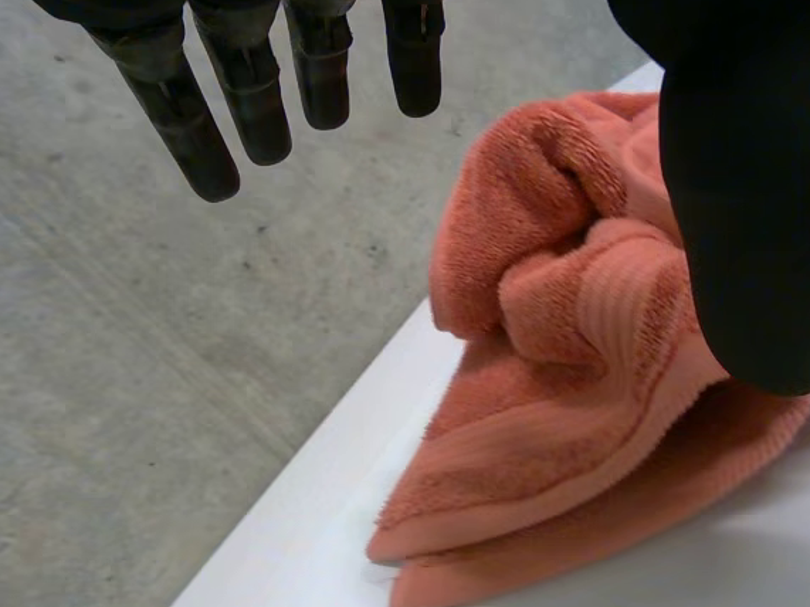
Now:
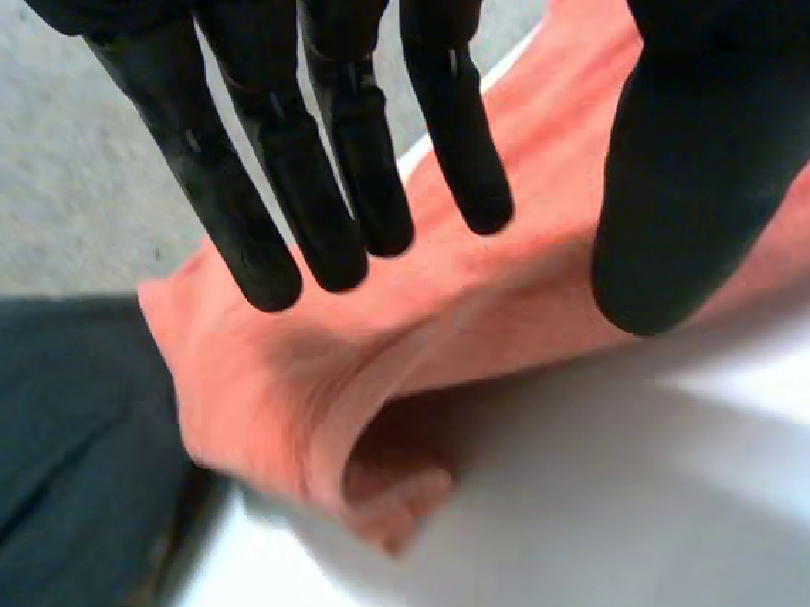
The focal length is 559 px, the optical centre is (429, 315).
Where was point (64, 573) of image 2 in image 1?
out of view
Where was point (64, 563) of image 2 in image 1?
out of view
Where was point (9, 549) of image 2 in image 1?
out of view
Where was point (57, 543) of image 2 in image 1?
out of view
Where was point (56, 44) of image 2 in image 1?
out of view
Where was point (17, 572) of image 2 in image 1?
out of view
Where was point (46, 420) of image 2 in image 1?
out of view
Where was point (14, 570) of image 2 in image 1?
out of view
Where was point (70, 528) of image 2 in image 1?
out of view
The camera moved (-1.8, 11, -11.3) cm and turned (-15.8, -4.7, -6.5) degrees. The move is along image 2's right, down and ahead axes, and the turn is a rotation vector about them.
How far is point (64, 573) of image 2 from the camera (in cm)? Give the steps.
In image 1: out of view, so can't triangulate
Depth by eye ≈ 20.1 cm
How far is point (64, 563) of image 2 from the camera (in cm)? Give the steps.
In image 1: out of view, so can't triangulate
Depth by eye ≈ 20.1 cm
